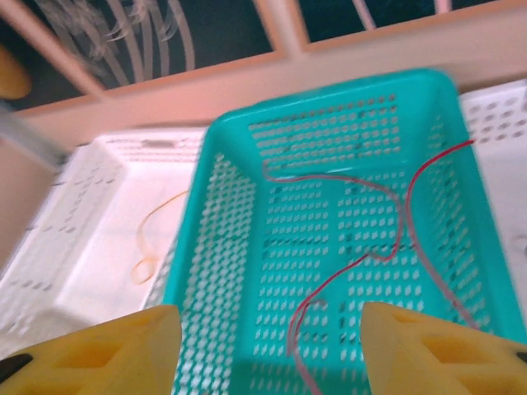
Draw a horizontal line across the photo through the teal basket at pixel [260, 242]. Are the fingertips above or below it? below
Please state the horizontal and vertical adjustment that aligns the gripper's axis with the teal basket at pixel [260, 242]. left 0.6 cm and down 15.0 cm
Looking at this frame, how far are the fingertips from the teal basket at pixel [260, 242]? 30.5 cm
